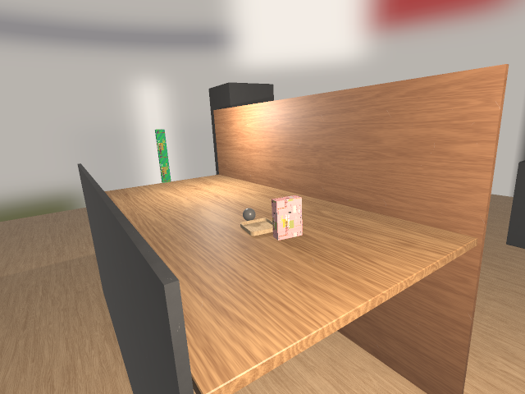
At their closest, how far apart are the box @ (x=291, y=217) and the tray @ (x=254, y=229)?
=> 46 mm
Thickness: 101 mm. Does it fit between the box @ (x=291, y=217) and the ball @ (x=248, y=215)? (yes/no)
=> yes
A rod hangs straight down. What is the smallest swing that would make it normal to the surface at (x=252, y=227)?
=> 5 degrees
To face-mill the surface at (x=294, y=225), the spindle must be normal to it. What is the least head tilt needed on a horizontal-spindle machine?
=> 0 degrees
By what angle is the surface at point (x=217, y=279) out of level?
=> 0 degrees
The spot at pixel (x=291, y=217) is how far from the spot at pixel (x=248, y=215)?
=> 259 mm
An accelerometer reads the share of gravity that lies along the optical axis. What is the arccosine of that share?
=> 76 degrees
